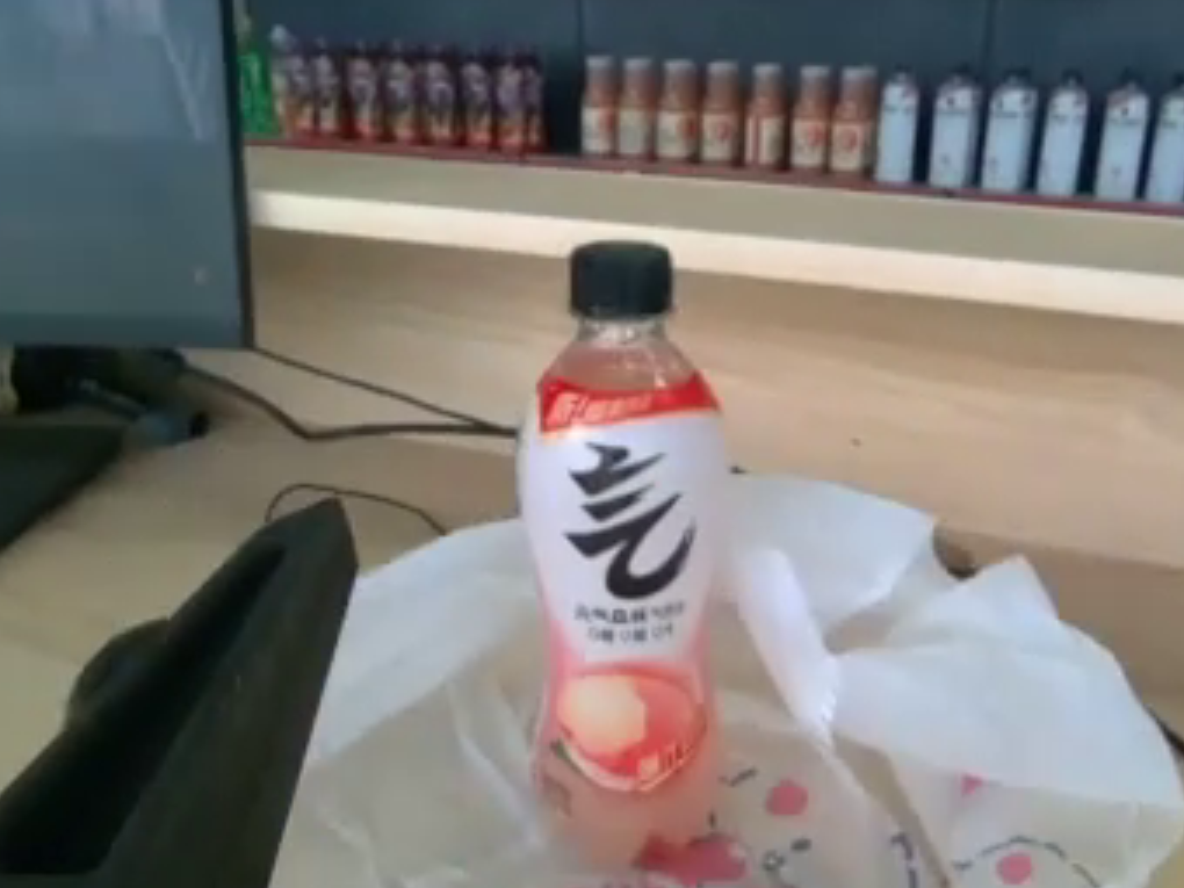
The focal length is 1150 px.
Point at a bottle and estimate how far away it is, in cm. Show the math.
Location: (628, 527)
Edge pixels: (531, 551), (715, 551)
Size in pixels = 715 − 531 = 184 px
Real size ≈ 5.6 cm
Depth = focal length × real size / size in pixels = 1150 × 5.6 / 184 = 35.0 cm
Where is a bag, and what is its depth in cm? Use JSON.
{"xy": [1004, 753], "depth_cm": 35.6}
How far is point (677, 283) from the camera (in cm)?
63.0
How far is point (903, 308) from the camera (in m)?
0.596
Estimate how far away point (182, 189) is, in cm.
56.2
